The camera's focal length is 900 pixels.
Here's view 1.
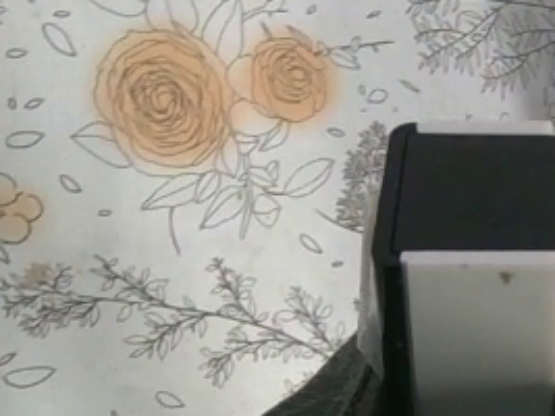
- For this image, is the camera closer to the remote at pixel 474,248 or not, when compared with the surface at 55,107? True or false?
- true
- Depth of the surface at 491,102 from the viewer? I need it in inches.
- Roughly 12.9 inches from the viewpoint.
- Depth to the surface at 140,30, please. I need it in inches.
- I'd say 10.2 inches.
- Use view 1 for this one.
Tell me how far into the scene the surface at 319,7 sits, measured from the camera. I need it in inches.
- Its depth is about 11.5 inches.
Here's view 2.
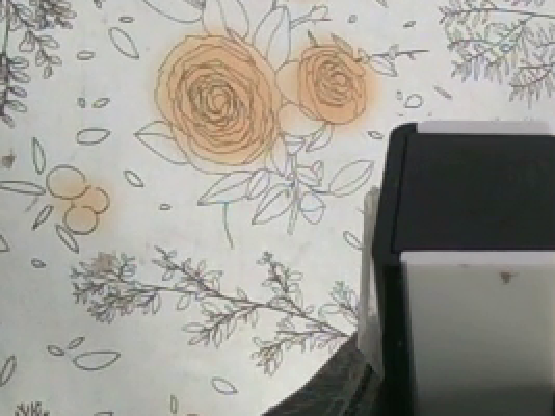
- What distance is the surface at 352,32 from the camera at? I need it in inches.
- It's 11.8 inches away.
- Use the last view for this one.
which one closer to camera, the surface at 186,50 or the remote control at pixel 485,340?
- Should be the remote control at pixel 485,340.
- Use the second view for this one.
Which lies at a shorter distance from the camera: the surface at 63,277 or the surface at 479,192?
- It's the surface at 479,192.
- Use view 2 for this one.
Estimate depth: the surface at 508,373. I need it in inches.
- Roughly 4.2 inches.
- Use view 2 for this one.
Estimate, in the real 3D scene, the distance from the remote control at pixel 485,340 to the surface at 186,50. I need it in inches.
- I get 7.2 inches.
